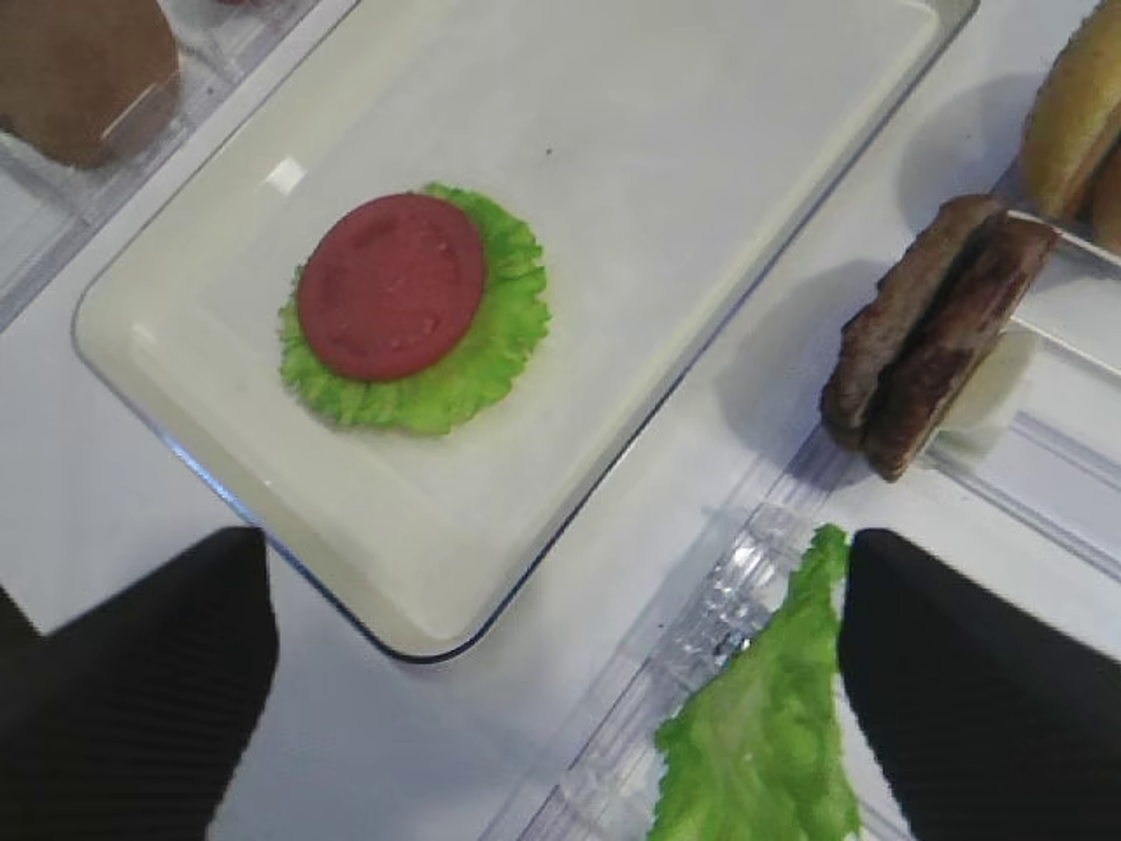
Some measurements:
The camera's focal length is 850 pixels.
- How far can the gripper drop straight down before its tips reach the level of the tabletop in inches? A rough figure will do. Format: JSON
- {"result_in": 8}
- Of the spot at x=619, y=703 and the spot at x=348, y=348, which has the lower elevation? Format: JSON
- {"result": "spot at x=619, y=703"}
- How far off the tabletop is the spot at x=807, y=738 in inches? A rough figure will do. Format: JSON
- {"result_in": 4}
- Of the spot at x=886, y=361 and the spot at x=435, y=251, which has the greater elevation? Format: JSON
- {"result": "spot at x=886, y=361"}
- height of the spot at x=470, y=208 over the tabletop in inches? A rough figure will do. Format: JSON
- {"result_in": 1}
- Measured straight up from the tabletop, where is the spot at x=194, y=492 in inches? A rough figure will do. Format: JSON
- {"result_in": 0}
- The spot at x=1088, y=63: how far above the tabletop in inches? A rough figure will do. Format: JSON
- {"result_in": 4}
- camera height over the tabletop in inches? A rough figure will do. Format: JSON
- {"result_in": 13}
